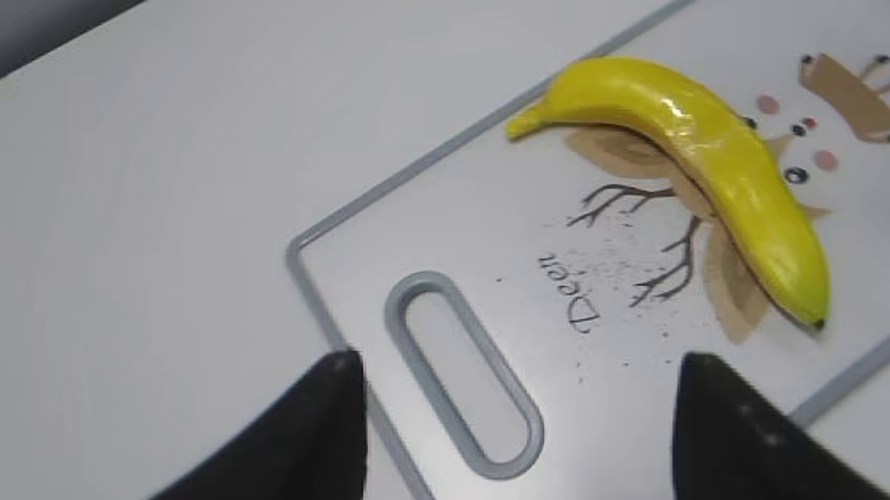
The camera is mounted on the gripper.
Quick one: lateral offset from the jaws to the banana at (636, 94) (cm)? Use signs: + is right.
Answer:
6.3
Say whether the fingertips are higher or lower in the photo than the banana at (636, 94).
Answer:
lower
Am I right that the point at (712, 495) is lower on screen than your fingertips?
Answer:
yes
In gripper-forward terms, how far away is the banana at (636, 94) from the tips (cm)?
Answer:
29.4
